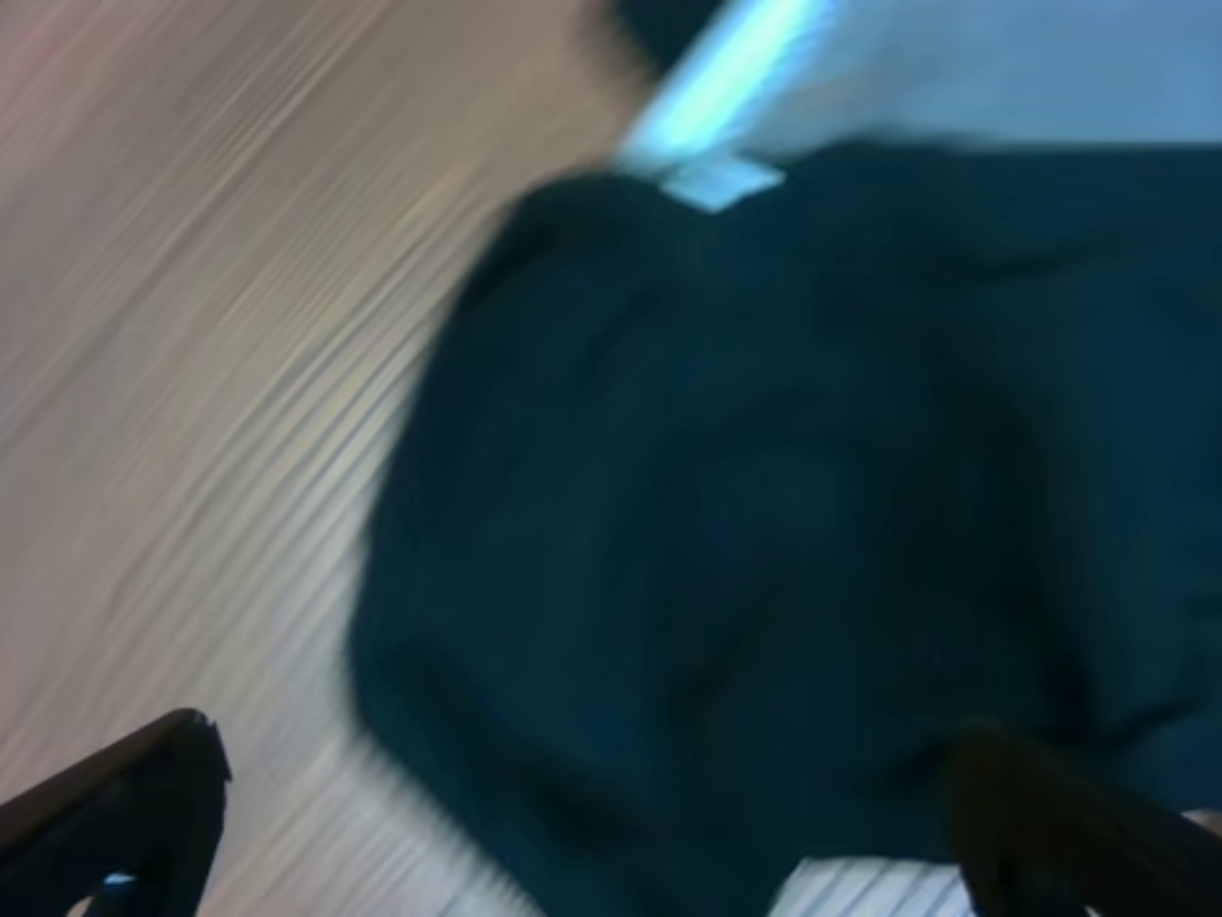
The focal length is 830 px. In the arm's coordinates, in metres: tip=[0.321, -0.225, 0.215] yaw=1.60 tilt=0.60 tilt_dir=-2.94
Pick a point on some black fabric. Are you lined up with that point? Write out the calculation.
Black fabric: at (899, 454)
Going straight down, the gripper lands at: (655, 647)
Gap right in the picture ≈ 0.086 m
Gap up in the picture ≈ 0.067 m
Picture right, in the arm's axes = (cos(yaw), sin(yaw)) = (cos(1.60), sin(1.60)) = (-0.029, 1.000)
Picture up, in the arm's axes = (-sin(yaw), cos(yaw)) = (-1.000, -0.029)
Move = gap right × picture right + gap up × picture up = 0.086 × (-0.029, 1.000) + 0.067 × (-1.000, -0.029) = (-0.069, 0.084) m
Goal = tip + move = (0.321, -0.225) + (-0.069, 0.084) = (0.252, -0.141) m
Length of the move = √((-0.069)² + 0.084²) = 0.109 m
Lined up (within 0.02 m)? 0.109 ≥ 0.02, so no
